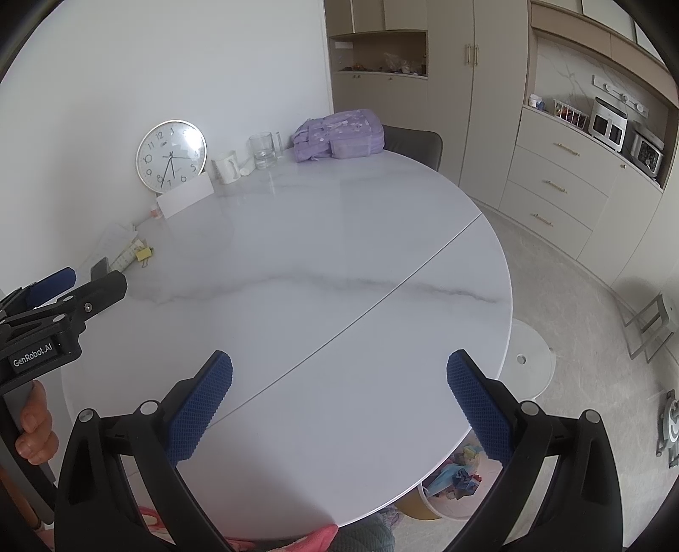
[request] In three-dimensional space, how far apart are the surface at (x=270, y=390) and the surface at (x=504, y=415)?
[reply] 33.7cm
[request] Give an estimate of the distance between the surface at (x=177, y=253) and the surface at (x=320, y=356).
[reply] 46.5cm
[request] For this image, determine the depth of the surface at (x=504, y=415).
[reply] 6.3cm
[request] What's the camera depth reading for the surface at (x=177, y=253)?
[reply] 57.2cm
[request] Distance of the surface at (x=320, y=356) from the lens?
[reply] 37.5cm
[request] Need the camera-distance difference: the surface at (x=513, y=142) minus the surface at (x=434, y=328).
[reply] 95.6cm
